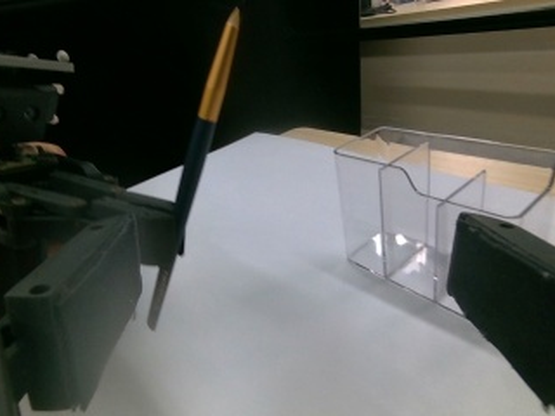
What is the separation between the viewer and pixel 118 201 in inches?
6.65

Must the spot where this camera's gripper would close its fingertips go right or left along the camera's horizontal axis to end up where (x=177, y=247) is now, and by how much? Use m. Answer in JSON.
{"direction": "left", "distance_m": 0.047}

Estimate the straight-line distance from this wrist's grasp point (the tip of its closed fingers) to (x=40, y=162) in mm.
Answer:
159

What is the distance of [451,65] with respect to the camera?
1.44 meters

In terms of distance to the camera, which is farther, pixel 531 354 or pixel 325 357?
pixel 325 357

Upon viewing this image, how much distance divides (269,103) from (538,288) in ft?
5.57

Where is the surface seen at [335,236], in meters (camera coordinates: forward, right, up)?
(0.367, 0.056, -0.028)

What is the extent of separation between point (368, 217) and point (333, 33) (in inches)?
47.33

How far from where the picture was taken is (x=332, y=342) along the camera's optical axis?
25.9cm

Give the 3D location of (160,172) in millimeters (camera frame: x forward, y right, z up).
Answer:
(1414, -447, 136)

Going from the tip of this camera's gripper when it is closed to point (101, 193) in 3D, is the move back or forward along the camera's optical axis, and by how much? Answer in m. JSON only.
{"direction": "forward", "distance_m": 0.071}

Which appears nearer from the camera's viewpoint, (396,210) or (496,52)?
(396,210)

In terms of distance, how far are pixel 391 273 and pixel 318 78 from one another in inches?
50.29

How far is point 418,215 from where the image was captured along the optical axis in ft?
0.81

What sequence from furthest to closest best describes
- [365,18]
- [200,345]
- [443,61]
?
[365,18] → [443,61] → [200,345]

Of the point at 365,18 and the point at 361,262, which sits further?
the point at 365,18

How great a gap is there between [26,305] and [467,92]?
5.357 ft

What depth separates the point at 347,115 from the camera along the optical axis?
142.8 cm

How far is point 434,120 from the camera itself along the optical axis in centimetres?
158.1

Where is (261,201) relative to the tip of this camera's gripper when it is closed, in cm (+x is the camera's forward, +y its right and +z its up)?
(34.2, -2.4, 1.6)

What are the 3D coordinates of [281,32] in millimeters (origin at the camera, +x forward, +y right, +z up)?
(1474, 16, 691)

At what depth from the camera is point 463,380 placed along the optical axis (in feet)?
0.72

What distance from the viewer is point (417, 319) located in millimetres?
264

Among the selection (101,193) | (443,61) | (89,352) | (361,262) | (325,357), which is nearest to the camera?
(89,352)

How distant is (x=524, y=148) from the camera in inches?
9.29

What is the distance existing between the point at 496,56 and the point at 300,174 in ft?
3.88

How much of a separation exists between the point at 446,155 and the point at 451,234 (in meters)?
0.07
